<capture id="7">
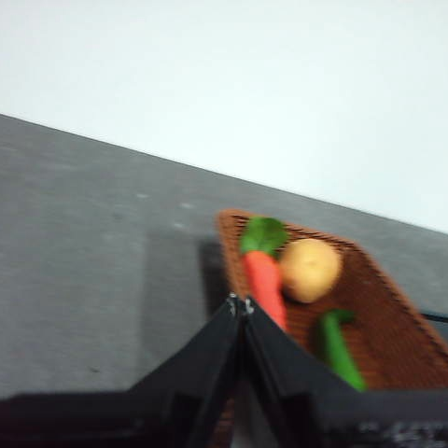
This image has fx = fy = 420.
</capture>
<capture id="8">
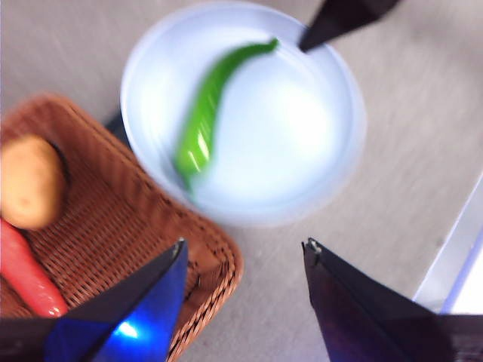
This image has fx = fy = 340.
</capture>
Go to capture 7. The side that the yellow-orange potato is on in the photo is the right.
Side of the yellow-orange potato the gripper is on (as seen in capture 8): right
